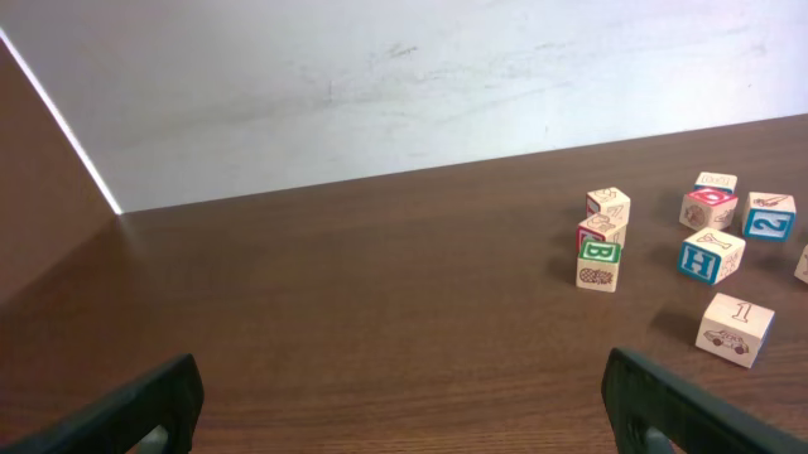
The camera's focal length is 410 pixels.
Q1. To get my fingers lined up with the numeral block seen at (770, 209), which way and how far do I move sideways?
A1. The TCP must translate sideways to align with the numeral block seen at (770, 209), by 31.2 centimetres right.

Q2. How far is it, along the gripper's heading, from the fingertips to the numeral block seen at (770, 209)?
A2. Looking down the gripper's axis, the fingertips are behind the numeral block seen at (770, 209) by 24.8 centimetres.

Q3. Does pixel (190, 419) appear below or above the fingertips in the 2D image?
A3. In the 2D image, pixel (190, 419) is below the fingertips.

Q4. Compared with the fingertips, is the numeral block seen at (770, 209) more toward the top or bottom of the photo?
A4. The numeral block seen at (770, 209) is closer to the top edge than the fingertips.

